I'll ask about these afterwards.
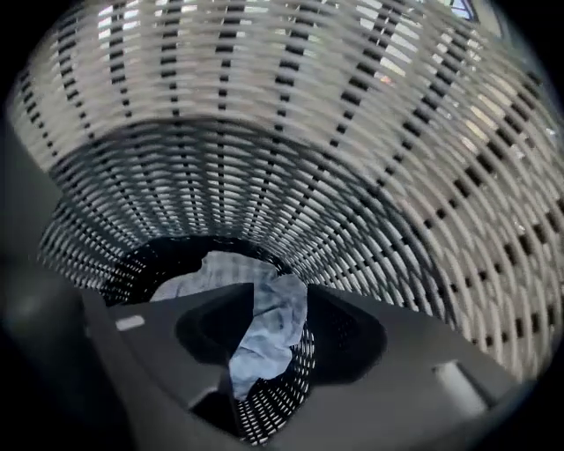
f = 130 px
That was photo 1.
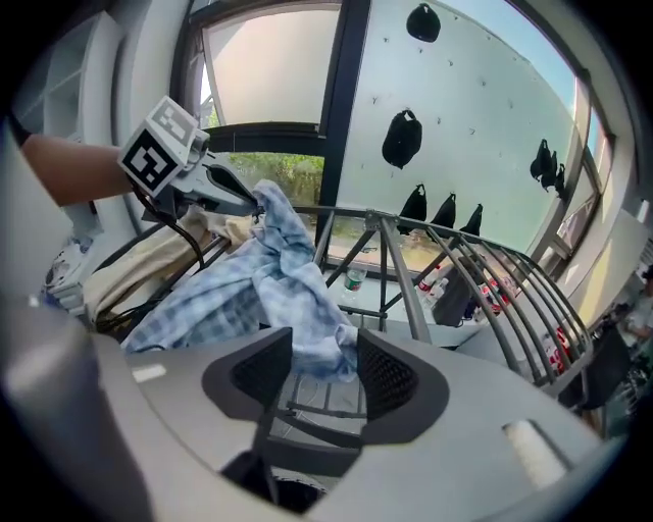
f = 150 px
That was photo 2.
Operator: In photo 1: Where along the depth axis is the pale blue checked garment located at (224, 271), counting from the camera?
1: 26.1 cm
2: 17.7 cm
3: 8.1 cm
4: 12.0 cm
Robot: 2: 17.7 cm
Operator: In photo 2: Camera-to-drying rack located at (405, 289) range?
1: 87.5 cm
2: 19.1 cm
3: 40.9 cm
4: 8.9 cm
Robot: 2: 19.1 cm
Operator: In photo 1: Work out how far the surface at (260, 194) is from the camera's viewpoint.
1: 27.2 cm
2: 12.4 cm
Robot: 2: 12.4 cm
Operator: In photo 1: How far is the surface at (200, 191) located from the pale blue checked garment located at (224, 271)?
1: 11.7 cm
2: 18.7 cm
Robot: 1: 11.7 cm
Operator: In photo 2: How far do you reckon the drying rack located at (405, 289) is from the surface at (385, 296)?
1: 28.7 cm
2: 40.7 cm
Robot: 2: 40.7 cm
